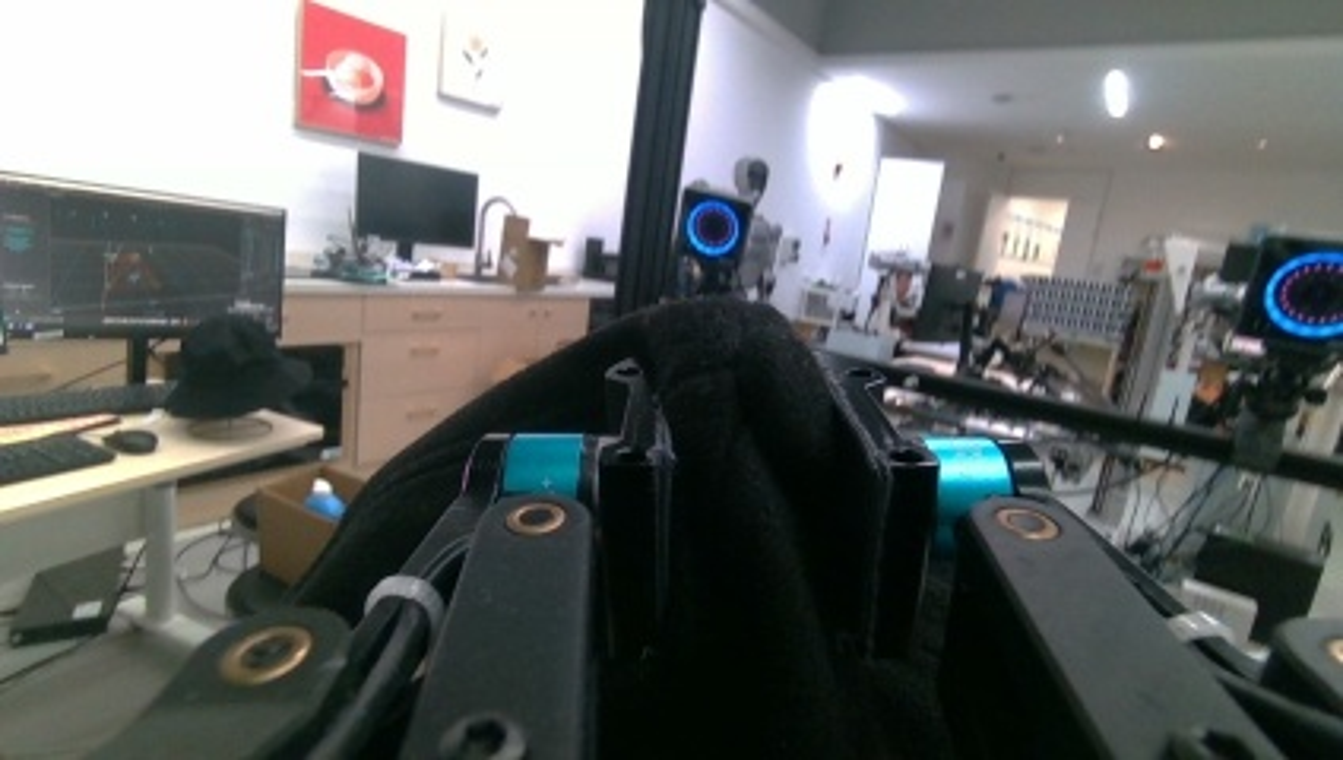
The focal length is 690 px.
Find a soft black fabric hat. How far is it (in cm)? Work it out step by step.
Position in the image: (239, 378)
Edge pixels: (237, 315), (237, 416)
Size in the image = 416 - 315 = 101 px
True size ≈ 21.1 cm
Distance from the camera = focal length × true size / size in the image = 690 × 21.1 / 101 = 144.1 cm
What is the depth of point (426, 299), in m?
2.91
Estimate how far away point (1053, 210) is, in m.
5.61
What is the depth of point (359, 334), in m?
2.68
